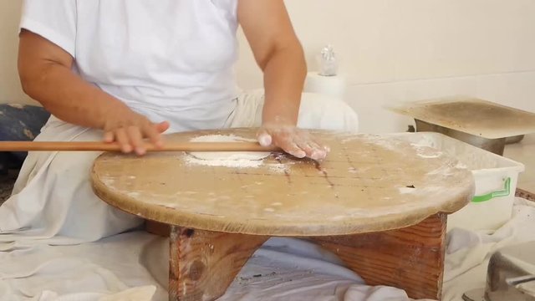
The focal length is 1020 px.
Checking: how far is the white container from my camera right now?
8.4 feet
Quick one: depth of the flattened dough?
6.8 feet
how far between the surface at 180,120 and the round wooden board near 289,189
1.9 feet
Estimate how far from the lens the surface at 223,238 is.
6.6 feet
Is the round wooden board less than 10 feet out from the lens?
yes
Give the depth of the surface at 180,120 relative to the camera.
7.9 feet
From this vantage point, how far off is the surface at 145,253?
7.4 feet
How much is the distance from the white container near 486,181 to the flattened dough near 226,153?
2.6 feet
